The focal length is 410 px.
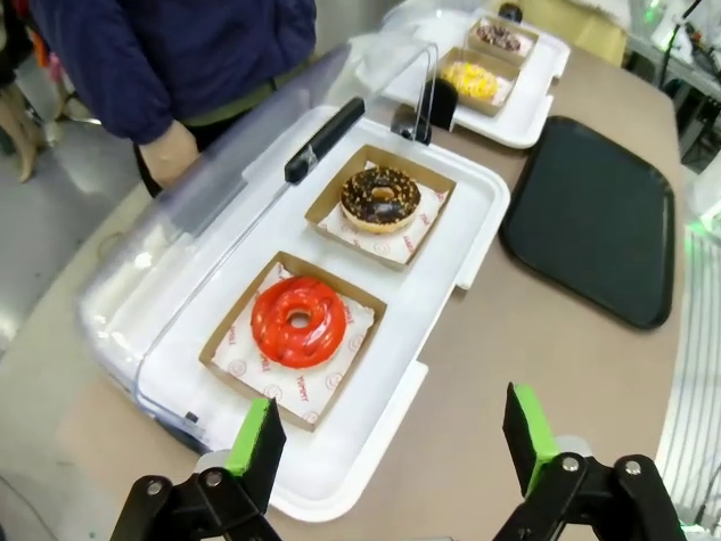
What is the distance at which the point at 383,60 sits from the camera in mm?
369

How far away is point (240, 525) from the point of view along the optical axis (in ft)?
0.265

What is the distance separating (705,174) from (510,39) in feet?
1.769

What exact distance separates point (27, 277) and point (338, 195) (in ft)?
5.720

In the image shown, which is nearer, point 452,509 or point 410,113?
point 452,509

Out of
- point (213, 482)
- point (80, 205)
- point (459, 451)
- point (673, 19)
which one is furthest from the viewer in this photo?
point (80, 205)

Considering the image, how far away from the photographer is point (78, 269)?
141.3 cm

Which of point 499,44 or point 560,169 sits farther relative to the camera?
point 499,44

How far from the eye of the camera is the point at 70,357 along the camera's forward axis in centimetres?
122.4

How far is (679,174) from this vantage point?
60.0cm

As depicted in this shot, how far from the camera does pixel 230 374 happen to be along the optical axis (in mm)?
369

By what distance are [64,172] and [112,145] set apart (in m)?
0.305

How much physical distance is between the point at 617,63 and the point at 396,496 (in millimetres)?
1916

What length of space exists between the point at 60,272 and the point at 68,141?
924 millimetres

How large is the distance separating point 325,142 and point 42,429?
4.946 ft

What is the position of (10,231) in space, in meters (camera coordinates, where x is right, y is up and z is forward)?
(-1.763, 0.204, 1.542)

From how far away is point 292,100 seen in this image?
0.331m

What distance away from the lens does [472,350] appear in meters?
0.414

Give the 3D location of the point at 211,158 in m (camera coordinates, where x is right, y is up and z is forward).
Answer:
(-0.111, 0.083, 0.287)

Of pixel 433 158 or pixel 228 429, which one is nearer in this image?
pixel 228 429

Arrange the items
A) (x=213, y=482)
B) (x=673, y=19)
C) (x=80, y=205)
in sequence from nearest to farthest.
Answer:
(x=213, y=482)
(x=673, y=19)
(x=80, y=205)

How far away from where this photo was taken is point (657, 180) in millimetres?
578

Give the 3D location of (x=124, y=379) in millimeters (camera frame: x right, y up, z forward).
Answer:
(-144, -66, 218)
